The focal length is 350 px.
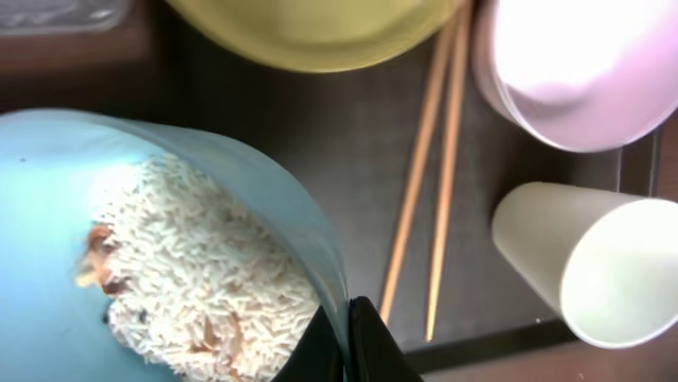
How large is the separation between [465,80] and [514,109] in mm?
50

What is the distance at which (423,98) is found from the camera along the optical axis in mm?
213

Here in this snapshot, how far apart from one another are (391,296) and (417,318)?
0.099ft

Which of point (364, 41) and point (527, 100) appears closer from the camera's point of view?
point (364, 41)

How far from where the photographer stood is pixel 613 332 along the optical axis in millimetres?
171

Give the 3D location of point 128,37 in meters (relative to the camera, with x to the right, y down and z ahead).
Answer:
(-0.117, -0.085, 0.187)

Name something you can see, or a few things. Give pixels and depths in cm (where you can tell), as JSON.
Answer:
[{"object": "plate", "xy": [317, 31], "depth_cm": 19.5}, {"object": "blue bowl", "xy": [43, 191]}]

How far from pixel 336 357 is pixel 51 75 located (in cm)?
22.3

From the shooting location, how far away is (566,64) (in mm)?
215

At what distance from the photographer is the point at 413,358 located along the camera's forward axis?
262mm

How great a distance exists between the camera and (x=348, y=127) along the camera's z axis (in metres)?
0.21

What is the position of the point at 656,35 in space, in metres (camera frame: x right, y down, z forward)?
(0.173, -0.086, 0.188)

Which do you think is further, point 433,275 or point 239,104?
point 433,275

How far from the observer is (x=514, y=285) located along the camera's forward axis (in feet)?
0.84

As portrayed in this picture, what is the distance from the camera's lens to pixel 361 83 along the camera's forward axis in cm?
20.8

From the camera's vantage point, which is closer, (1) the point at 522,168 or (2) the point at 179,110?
(2) the point at 179,110

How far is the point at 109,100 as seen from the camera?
7.63 inches

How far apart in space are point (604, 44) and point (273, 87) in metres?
0.20
